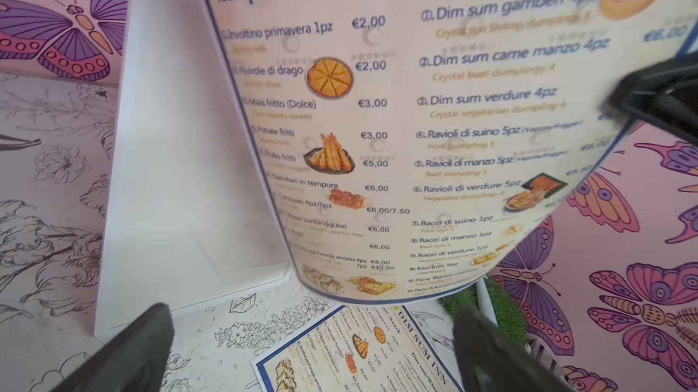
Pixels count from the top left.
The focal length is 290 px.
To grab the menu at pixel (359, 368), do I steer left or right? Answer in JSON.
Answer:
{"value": "right"}
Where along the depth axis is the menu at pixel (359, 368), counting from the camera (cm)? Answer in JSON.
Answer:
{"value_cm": 39.6}
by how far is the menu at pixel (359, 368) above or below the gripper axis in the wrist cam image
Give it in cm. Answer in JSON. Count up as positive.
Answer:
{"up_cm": -33.1}
